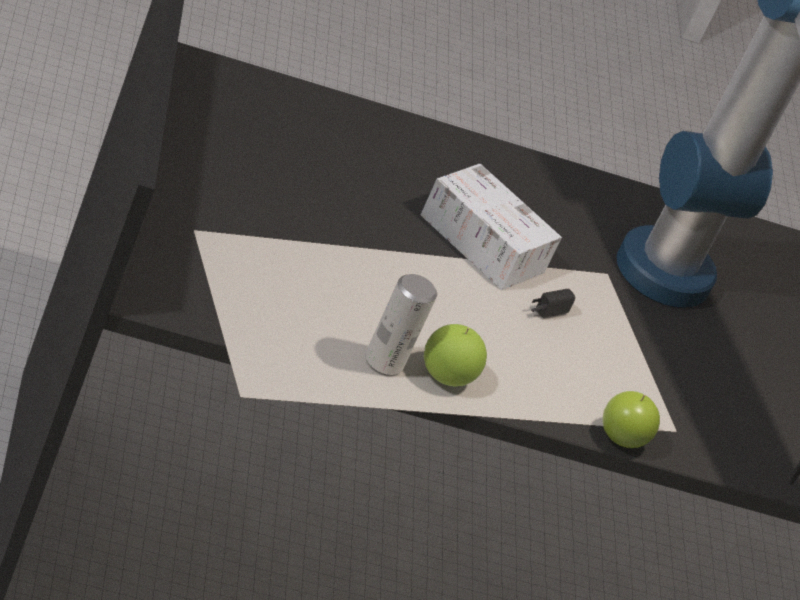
[request] Compared with the box seen at (490, 226), is the spot at pixel (452, 55) closer to the camera? (Y/N)
[reply] N
[request] I need the actual distance from the spot at pixel (638, 510) to the plug seen at (554, 303), not the on-screen one.
[reply] 0.98 m
[request] Give me the range from the camera to the can seen at (401, 324).
[reply] 3.32 m
[request] What depth would a depth sensor at the camera report for the spot at pixel (499, 203)?
[reply] 3.63 m
[request] Is the spot at pixel (177, 134) or is the spot at pixel (638, 510) the farther one from the camera?
[reply] The spot at pixel (638, 510)
[request] i need the depth for the spot at pixel (773, 88)
[reply] 3.50 m
